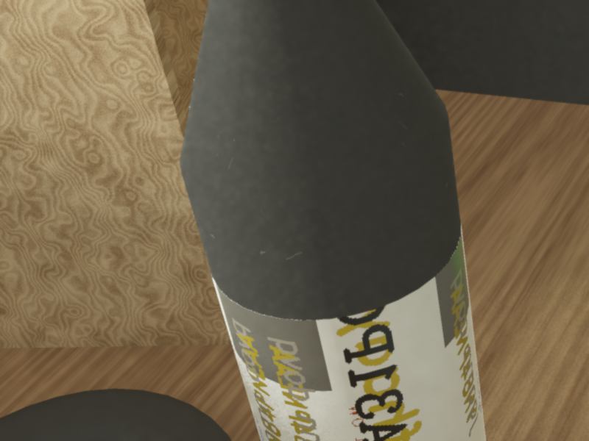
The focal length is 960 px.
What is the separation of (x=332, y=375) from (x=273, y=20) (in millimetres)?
101

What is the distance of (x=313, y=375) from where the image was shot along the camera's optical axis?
0.891 ft

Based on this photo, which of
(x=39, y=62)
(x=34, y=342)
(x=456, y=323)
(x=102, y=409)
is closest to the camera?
(x=456, y=323)

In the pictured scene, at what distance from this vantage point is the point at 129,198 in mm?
450

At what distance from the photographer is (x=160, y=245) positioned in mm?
463

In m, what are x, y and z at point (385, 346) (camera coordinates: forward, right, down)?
(0.266, 0.025, 0.035)

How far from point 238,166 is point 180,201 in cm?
20.6

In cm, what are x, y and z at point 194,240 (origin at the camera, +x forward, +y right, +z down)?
(45.7, -4.8, 1.0)

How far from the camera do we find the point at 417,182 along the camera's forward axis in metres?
0.247

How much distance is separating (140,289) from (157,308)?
0.043ft

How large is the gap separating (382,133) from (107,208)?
243 mm

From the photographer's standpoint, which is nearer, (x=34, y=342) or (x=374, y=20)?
(x=374, y=20)

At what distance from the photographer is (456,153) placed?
605mm

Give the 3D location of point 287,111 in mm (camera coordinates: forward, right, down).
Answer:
(235, -2, -27)

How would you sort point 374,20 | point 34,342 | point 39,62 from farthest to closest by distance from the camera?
point 34,342 → point 39,62 → point 374,20

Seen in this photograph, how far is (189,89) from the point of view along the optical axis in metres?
0.737

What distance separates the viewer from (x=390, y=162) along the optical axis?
241mm

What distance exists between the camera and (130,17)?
1.296 ft

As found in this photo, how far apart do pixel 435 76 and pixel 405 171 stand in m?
0.719

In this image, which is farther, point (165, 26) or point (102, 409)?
point (165, 26)

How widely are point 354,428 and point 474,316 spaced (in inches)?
8.16

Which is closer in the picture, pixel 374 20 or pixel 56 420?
pixel 374 20

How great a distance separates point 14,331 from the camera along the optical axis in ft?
1.696
